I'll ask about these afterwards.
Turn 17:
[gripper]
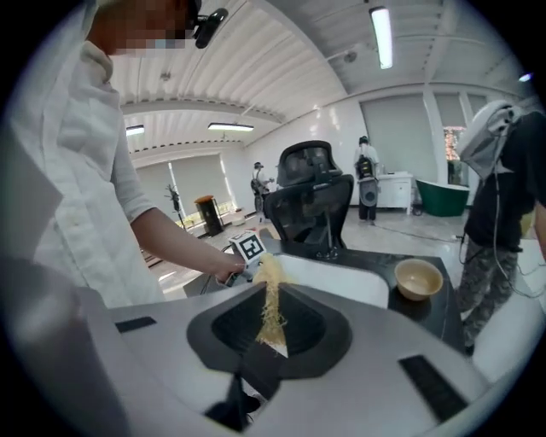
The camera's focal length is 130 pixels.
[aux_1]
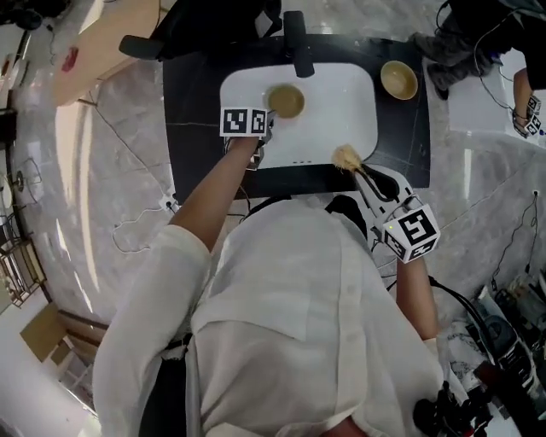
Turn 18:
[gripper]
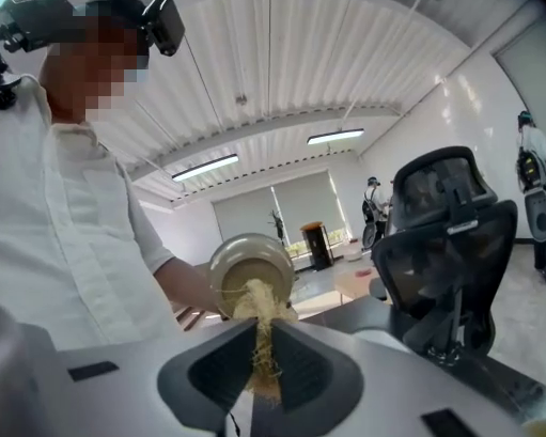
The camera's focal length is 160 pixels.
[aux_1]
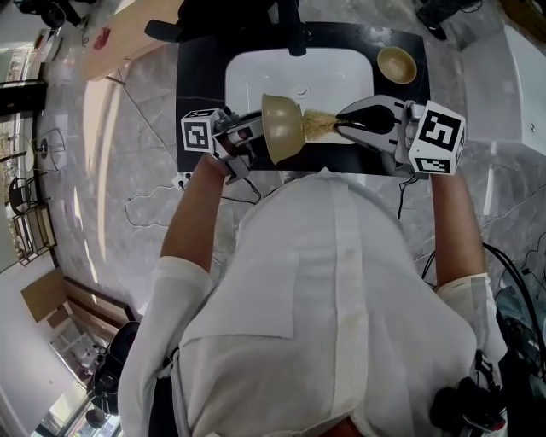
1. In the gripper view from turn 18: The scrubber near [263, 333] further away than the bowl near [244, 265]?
no
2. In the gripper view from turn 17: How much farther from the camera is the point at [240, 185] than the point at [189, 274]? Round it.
The point at [240, 185] is 2.4 meters farther back.
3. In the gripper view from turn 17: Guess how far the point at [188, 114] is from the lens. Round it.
Maybe 1.8 meters.
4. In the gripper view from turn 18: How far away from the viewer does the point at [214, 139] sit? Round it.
2.3 meters.
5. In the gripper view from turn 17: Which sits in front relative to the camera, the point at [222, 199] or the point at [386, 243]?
Closer: the point at [386, 243]
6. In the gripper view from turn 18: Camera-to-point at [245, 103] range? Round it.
Estimated at 1.9 meters.
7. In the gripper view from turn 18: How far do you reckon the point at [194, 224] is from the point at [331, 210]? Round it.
3.6 meters or so.
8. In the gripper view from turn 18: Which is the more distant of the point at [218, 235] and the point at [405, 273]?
the point at [218, 235]
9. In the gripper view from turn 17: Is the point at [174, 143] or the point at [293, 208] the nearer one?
It's the point at [293, 208].
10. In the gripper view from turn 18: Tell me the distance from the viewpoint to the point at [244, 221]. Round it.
4.0 meters from the camera.
